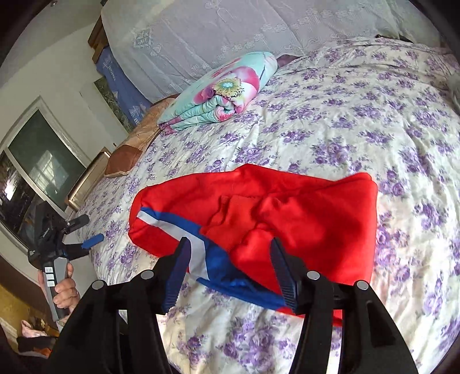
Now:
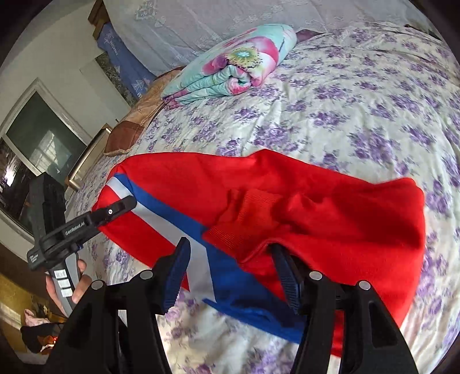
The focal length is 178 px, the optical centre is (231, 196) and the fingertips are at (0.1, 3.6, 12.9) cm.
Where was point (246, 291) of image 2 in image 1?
[232, 268]
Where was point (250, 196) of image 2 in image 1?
[234, 201]
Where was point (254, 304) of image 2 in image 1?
[238, 276]
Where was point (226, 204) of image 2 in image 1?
[217, 208]
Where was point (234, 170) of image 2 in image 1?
[223, 181]
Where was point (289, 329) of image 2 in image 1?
[264, 293]
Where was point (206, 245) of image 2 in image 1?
[202, 238]
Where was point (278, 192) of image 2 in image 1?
[256, 196]
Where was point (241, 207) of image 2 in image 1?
[228, 210]
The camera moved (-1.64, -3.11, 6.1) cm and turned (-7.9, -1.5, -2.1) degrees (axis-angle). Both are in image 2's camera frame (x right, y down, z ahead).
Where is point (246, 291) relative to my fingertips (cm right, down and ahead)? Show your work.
Match in image 1: (232, 268)
Lens distortion: too large to triangulate
Depth ≈ 15.2 cm
Right of the camera ≈ 1.5 cm
Down from the camera ≈ 9.0 cm
From the fingertips = (right, down, depth) - fingertips = (1.5, 9.0, 15.2) - (0.1, 3.6, 12.9) = (1.4, 5.4, 2.3) cm
If I closed now, would that point be between the fingertips? no
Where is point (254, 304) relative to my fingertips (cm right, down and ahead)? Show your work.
Match in image 1: (238, 276)
Lens distortion: too large to triangulate
Depth ≈ 14.0 cm
Right of the camera ≈ 2.1 cm
Down from the camera ≈ 9.9 cm
From the fingertips = (right, down, depth) - fingertips = (2.1, 9.9, 14.0) - (0.1, 3.6, 12.9) = (2.0, 6.3, 1.1) cm
If I closed now, would that point be between the fingertips? no
